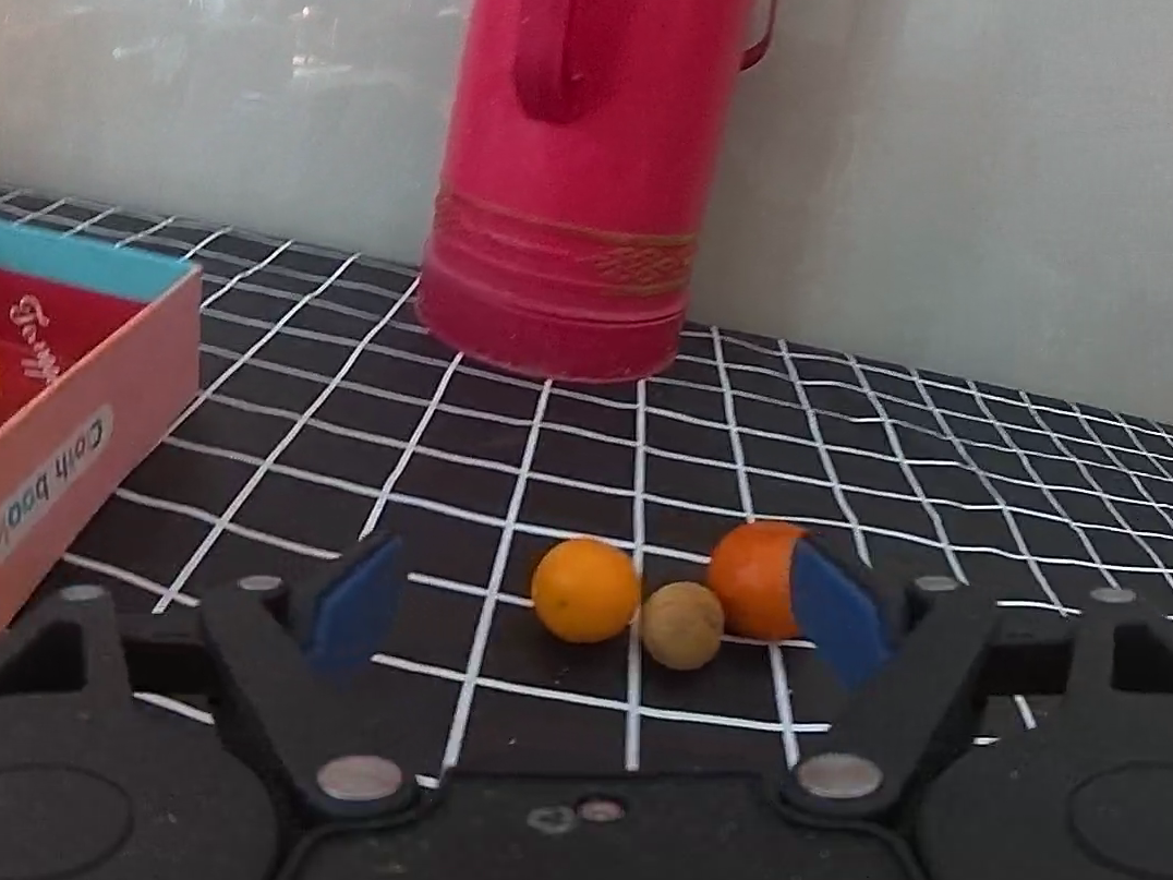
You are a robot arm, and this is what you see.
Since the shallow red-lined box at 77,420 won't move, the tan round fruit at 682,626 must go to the left in the image to meet it.
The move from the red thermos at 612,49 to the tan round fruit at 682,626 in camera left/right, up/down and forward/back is 18 millimeters to the right, 210 millimeters down and 118 millimeters back.
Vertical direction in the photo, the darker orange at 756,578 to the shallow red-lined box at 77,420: up.
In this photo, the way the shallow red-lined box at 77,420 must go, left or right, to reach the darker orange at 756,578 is right.
